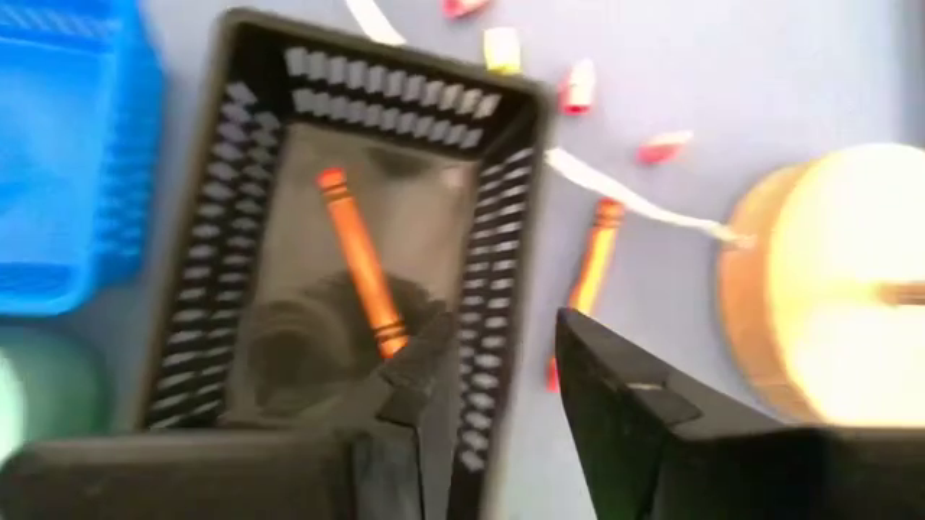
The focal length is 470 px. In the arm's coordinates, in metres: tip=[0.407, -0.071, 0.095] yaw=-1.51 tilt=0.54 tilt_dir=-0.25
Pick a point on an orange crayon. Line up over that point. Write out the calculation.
Orange crayon: pixel (383, 317)
Spot straight below the gripper: (443, 334)
Error right in the picture: about -0.027 m
Error up in the picture: about 0.008 m
Picture right, in the arm's axes = (cos(yaw), sin(yaw)) = (cos(-1.51), sin(-1.51)) = (0.061, -0.998)
Picture up, in the arm's axes = (-sin(yaw), cos(yaw)) = (0.998, 0.061)
Move = error right * picture right + error up * picture up = -0.027 * (0.061, -0.998) + 0.008 * (0.998, 0.061) = (0.006, 0.027) m
New position = tip + move = (0.407, -0.071) + (0.006, 0.027) = (0.413, -0.044) m
Distance to move = sqrt(0.006^2 + 0.027^2) = 0.028 m
Lined up before moving (within 0.02 m)? 0.028 >= 0.02, so no
